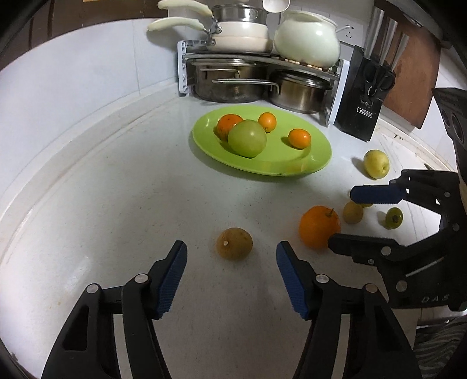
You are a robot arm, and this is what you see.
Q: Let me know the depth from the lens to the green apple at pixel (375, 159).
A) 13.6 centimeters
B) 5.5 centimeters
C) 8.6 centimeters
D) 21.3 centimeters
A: D
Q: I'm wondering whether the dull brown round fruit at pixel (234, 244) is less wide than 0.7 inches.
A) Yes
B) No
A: B
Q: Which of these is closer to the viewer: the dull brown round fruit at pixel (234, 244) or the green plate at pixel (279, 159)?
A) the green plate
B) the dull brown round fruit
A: B
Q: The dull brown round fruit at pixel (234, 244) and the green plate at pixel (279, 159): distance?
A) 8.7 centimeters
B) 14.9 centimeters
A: B
